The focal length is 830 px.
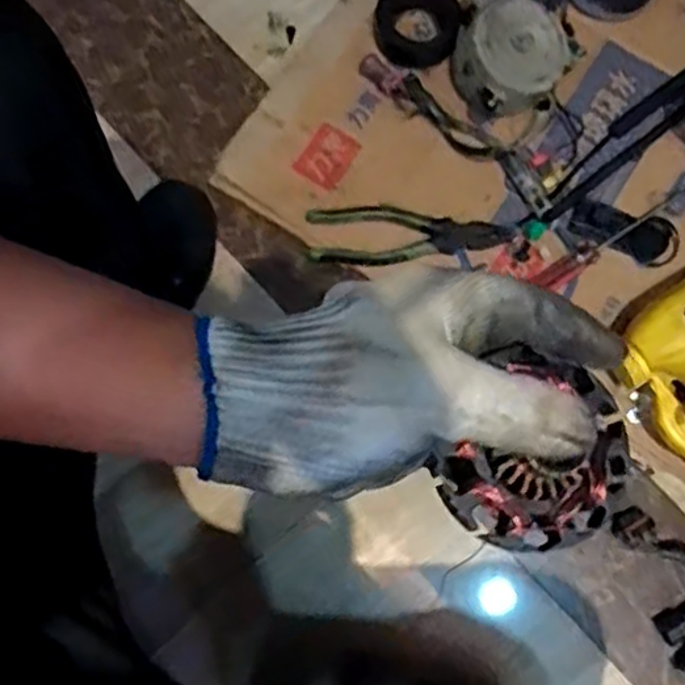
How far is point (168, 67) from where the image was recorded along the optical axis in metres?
0.89

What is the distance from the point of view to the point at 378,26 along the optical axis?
35.02 inches

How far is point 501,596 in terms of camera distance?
762mm

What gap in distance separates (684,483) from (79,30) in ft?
2.49

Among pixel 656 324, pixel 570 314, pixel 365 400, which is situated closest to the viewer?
pixel 365 400

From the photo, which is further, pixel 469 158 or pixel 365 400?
pixel 469 158

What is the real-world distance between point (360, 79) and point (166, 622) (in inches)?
22.61

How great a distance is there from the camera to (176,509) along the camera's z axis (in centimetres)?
78.3

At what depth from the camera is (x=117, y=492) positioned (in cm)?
77.7

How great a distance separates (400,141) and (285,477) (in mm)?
640

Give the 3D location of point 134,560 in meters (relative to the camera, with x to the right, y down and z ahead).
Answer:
(-0.193, 0.203, 0.772)

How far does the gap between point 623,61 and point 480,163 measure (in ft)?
0.69

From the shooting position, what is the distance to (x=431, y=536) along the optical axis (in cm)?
76.9

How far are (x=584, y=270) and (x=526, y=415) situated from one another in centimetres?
58.9

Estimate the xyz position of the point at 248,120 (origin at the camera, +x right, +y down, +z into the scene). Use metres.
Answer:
(-0.094, -0.224, 0.844)

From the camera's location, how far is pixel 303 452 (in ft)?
0.88

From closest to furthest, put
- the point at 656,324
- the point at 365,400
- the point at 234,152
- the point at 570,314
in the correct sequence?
the point at 365,400
the point at 570,314
the point at 656,324
the point at 234,152

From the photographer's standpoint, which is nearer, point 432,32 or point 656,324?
point 656,324

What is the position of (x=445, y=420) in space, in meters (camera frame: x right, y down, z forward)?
(0.033, 0.025, 0.265)

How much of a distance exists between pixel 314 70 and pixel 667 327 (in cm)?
44.7

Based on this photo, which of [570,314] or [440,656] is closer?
[570,314]

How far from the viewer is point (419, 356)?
0.881ft

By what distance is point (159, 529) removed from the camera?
30.69 inches
